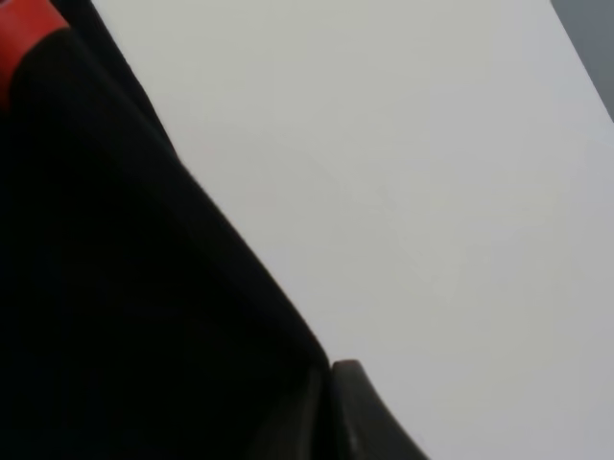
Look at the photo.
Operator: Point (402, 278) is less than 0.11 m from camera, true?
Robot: no
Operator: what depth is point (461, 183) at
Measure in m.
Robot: 0.250 m from the camera.
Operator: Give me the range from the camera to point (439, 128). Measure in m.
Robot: Its depth is about 0.247 m.
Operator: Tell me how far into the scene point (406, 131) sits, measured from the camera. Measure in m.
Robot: I'd say 0.239 m.
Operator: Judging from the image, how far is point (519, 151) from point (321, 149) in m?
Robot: approx 0.103 m
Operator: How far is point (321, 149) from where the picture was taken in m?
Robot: That's 0.221 m.
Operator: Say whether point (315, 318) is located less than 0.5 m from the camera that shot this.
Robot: yes
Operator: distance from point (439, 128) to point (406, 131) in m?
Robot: 0.018 m or so.
